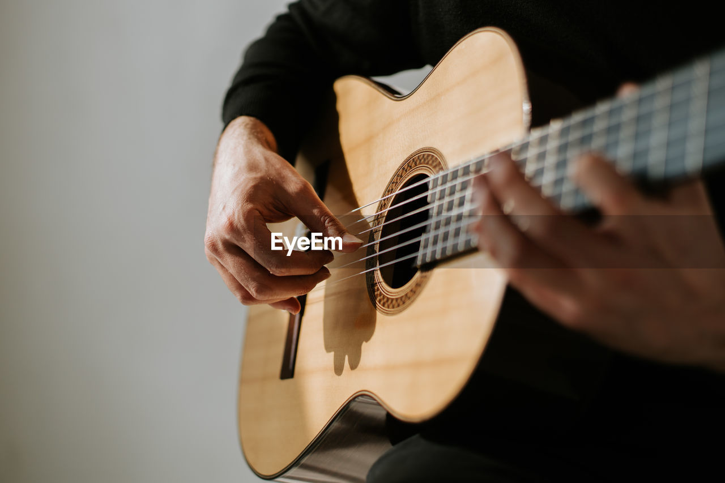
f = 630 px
- the guitar body vs the point at 305,394, which is further away
Options: the point at 305,394 | the guitar body
- the point at 305,394
- For this image, is the guitar soundhole at 400,234 less than 100cm away from the camera?
Options: No | Yes
- Yes
- From this vantage point, how far off is the point at 495,295?
Options: 37.8cm | 54.1cm
- 37.8cm
- What's the camera depth reading for the point at 600,189?
Options: 32.2cm | 20.4cm
- 32.2cm
- If I'm looking through this camera, how far away is the point at 621,321?
Options: 16.0cm | 69.4cm | 33.4cm
- 33.4cm
